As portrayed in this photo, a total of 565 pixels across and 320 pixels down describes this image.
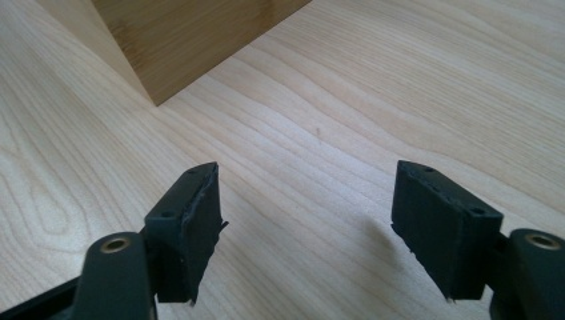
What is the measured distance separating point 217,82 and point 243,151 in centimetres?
4.8

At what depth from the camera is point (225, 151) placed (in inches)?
5.26

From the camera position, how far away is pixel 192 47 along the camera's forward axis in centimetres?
14.5

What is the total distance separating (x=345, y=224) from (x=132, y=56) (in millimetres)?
114

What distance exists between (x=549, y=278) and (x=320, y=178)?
81mm

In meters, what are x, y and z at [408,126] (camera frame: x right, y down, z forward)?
(0.060, -0.016, 0.136)

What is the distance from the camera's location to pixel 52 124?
14.7 centimetres

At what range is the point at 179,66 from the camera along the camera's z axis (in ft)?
0.477

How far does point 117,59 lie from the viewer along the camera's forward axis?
0.137 meters

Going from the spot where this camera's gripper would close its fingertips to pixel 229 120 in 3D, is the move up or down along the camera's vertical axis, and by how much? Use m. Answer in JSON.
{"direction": "up", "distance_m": 0.026}

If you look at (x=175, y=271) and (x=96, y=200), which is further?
(x=96, y=200)

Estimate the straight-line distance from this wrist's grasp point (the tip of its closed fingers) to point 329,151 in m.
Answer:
0.025

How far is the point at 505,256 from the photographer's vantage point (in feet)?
0.198

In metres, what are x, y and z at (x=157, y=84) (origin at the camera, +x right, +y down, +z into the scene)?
(-0.061, -0.037, 0.142)

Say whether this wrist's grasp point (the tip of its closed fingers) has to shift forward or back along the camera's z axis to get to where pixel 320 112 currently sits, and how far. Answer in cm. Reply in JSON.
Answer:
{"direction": "forward", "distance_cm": 3.1}

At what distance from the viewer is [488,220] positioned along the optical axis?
0.202ft

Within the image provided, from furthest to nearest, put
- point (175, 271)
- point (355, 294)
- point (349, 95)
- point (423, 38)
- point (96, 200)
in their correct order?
point (423, 38) > point (349, 95) > point (96, 200) > point (355, 294) > point (175, 271)

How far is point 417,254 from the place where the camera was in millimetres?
81

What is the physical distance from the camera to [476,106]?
0.141m

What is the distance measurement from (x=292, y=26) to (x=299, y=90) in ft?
0.179

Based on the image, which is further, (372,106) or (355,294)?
(372,106)

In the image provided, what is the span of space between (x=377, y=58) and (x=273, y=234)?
113mm

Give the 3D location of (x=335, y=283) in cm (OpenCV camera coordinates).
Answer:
(1.9, 4.4, 10.3)

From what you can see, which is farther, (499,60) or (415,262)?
(499,60)

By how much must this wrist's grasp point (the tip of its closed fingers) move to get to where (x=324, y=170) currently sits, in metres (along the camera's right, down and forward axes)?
(0.010, -0.002, 0.014)

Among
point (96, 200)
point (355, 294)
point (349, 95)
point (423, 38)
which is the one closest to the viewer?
point (355, 294)

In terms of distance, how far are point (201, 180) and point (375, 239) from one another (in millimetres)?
69
